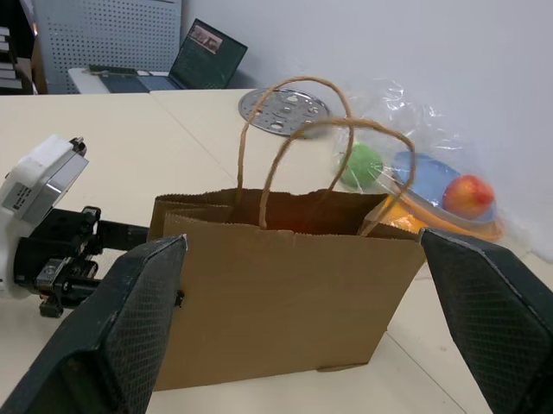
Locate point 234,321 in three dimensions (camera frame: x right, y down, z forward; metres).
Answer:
(-0.027, 0.084, 0.248)

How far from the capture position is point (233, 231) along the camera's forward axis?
0.681 feet

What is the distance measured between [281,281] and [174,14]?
1.304m

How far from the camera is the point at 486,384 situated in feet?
0.239

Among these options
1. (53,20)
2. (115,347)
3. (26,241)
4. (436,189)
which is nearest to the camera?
(115,347)

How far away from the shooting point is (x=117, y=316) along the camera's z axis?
0.200 feet

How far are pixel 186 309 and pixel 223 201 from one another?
3.01 inches

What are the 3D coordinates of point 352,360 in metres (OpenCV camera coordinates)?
(0.080, 0.151, 0.329)

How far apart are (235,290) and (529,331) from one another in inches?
7.42

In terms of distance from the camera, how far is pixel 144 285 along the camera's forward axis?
0.072 metres

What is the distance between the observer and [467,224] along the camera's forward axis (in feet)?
1.707

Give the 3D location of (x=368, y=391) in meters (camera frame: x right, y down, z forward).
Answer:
(0.091, 0.172, 0.313)

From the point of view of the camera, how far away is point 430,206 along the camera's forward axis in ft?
1.714

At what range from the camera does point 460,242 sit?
0.269 feet

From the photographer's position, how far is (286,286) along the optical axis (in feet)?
0.802

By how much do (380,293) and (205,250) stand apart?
0.156 metres

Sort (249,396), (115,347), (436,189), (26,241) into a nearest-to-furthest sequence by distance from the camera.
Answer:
(115,347) → (26,241) → (249,396) → (436,189)

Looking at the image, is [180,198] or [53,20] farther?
[53,20]

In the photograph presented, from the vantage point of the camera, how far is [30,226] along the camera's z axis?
0.655 feet

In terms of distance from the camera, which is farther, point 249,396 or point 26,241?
point 249,396

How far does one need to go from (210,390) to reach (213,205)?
0.166 meters

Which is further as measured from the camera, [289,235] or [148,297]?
[289,235]

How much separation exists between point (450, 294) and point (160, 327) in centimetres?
7.2
